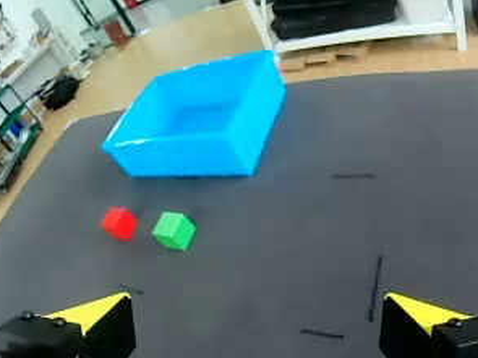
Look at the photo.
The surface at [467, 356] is 18.1 centimeters above the work surface.
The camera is 26.6 centimeters above the work surface.
